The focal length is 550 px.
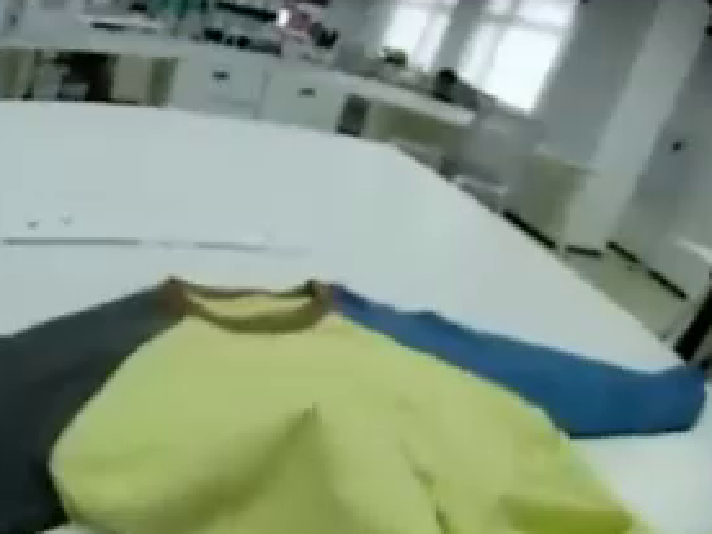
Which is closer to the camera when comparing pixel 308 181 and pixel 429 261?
pixel 429 261

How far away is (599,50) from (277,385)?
4639 millimetres

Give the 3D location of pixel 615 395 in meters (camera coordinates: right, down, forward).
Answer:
(0.233, 0.110, 0.443)

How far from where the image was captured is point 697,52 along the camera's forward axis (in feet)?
12.663

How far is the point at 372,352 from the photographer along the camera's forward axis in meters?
0.384

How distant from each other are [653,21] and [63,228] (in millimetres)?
4495

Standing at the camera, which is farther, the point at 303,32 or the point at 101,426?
the point at 303,32

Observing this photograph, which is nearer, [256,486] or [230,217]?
[256,486]

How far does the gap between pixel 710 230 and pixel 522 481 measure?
15.589ft

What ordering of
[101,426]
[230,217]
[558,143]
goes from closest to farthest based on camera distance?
[101,426] < [230,217] < [558,143]

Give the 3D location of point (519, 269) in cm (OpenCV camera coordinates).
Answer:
(21.0, -0.1, 68.7)

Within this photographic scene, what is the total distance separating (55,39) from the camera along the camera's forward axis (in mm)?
1903

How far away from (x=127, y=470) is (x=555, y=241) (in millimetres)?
4318

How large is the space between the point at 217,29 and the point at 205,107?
3575mm

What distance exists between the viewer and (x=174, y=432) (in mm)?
246

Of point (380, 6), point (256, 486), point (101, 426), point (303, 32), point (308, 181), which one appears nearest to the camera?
point (256, 486)

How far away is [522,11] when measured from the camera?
201.48 inches

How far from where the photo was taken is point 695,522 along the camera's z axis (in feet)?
1.009

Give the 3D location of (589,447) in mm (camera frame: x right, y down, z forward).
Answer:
(173, 129, 362)

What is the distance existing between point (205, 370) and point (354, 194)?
1.595 ft

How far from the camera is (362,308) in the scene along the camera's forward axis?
0.443 m

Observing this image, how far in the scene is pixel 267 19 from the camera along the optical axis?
17.534 feet

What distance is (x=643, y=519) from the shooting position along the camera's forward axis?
0.298 meters
